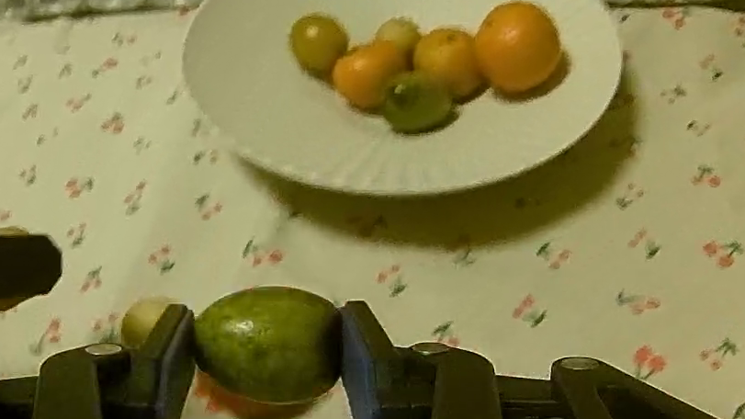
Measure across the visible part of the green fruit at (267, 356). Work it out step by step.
Real span ~ 2.3 cm
Edges: (267, 286), (267, 404)
Apparent span = 404 - 286 = 118 px
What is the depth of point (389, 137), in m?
0.305
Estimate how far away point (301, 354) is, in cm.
12.2
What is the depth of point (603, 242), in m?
0.250
